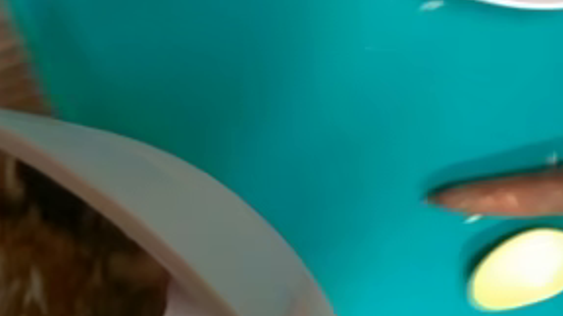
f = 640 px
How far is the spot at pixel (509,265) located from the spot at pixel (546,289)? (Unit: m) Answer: 0.02m
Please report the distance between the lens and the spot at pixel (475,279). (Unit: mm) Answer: 254mm
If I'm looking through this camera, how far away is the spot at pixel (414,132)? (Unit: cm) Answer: 25cm
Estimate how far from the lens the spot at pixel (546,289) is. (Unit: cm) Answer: 26cm
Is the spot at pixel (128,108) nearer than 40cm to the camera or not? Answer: Yep
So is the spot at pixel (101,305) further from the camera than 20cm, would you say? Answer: Nope
